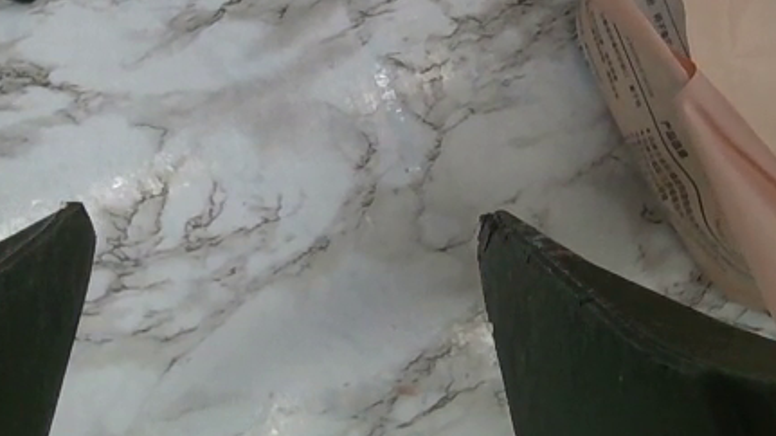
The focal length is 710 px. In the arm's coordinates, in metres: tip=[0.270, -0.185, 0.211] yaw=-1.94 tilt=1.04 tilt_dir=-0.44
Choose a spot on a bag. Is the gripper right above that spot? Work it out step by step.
Bag: pixel (758, 58)
Spot straight below the gripper: (254, 241)
Gap right in the picture ~ 0.155 m
Gap up in the picture ~ 0.055 m
Picture right, in the arm's axes = (cos(yaw), sin(yaw)) = (cos(-1.94), sin(-1.94)) = (-0.361, -0.933)
Picture up, in the arm's axes = (-sin(yaw), cos(yaw)) = (0.933, -0.361)
Move = gap right * picture right + gap up * picture up = 0.155 * (-0.361, -0.933) + 0.055 * (0.933, -0.361) = (-0.005, -0.164) m
Target = tip + move = (0.270, -0.185) + (-0.005, -0.164) = (0.265, -0.349) m
Length of the move = sqrt((-0.005)**2 + (-0.164)**2) = 0.164 m
Lined up (within 0.02 m)? 0.164 >= 0.02, so no
